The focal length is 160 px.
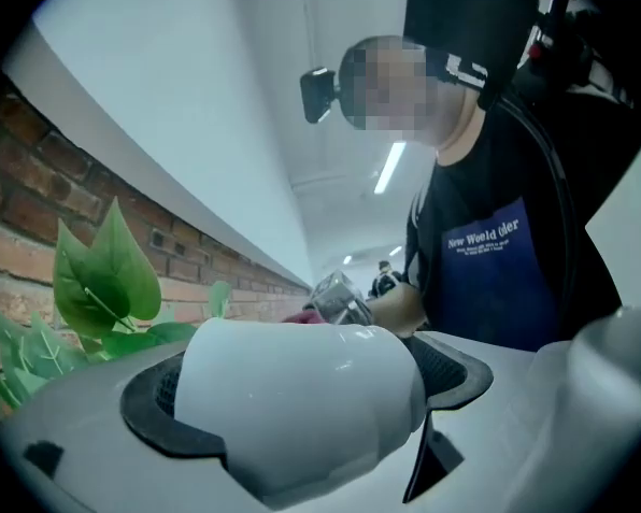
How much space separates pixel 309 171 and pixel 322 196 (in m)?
0.729

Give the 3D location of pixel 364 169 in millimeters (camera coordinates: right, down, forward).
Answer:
(647, -1290, 2215)

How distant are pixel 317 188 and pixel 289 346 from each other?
2.941 m

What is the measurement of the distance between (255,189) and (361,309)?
0.715 metres

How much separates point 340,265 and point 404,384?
3.989 metres

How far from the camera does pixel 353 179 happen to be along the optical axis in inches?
93.91

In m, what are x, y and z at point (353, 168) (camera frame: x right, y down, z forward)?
(0.479, -1.280, 2.184)

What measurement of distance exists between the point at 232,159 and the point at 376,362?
0.668m

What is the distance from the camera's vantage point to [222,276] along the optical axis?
57.3cm

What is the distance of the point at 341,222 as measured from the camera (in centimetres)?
391.9

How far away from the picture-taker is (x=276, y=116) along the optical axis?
1490 mm

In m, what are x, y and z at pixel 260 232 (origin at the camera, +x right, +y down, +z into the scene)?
(-0.268, -0.107, 0.704)

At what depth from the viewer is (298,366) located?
63 millimetres

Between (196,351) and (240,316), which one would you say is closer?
(196,351)

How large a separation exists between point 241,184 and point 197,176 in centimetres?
26.9

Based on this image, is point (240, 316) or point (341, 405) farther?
point (240, 316)

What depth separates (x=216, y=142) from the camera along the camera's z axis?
379 mm

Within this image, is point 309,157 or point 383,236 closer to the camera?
point 309,157

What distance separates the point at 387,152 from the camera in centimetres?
206.0

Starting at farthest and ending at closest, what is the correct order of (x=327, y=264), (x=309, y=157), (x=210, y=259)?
(x=327, y=264) → (x=309, y=157) → (x=210, y=259)

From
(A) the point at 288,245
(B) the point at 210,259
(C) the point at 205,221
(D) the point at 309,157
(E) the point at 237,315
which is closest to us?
(C) the point at 205,221

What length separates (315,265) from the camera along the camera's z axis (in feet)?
12.690

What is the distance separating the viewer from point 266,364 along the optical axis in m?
0.061
